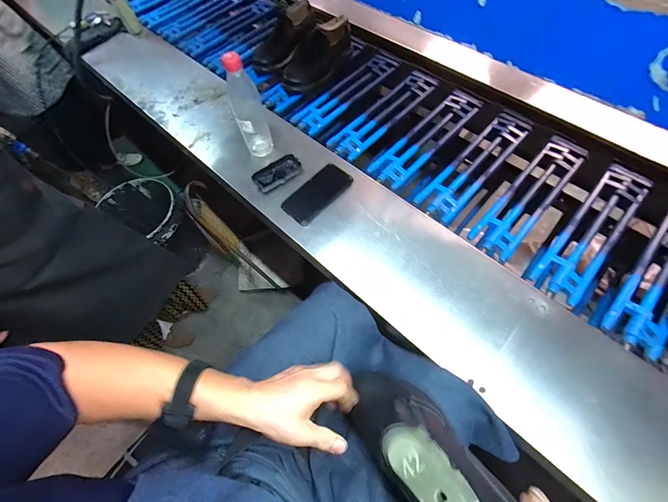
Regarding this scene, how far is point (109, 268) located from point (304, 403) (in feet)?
2.29

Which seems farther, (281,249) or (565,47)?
(281,249)

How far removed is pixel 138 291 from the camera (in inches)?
33.60

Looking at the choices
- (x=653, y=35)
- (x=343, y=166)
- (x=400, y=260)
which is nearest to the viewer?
(x=653, y=35)

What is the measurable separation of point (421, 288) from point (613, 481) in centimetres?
37.4

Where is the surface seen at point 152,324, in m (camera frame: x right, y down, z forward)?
(-0.734, 0.297, 1.205)

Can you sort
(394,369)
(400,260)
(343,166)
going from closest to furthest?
(394,369)
(400,260)
(343,166)

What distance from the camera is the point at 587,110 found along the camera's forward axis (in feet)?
2.72

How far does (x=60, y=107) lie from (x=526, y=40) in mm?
1831

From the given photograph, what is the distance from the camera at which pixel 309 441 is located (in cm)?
33.7

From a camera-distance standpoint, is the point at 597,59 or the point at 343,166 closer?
the point at 597,59

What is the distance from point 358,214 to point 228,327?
2.950ft

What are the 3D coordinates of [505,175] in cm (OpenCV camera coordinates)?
(51.2, -22.5, 89.4)

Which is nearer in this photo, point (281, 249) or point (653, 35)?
point (653, 35)

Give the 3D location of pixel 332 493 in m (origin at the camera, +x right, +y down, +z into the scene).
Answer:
(-0.002, 0.334, 0.412)

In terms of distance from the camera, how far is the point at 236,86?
590 mm

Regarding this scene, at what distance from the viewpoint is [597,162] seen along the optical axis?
2.462 feet

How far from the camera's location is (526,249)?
109.0 cm

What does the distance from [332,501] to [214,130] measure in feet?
2.71

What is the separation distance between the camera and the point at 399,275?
1.880 feet

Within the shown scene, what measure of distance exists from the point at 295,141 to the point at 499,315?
57.6 cm

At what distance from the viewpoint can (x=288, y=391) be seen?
0.35m

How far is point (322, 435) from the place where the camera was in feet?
1.13
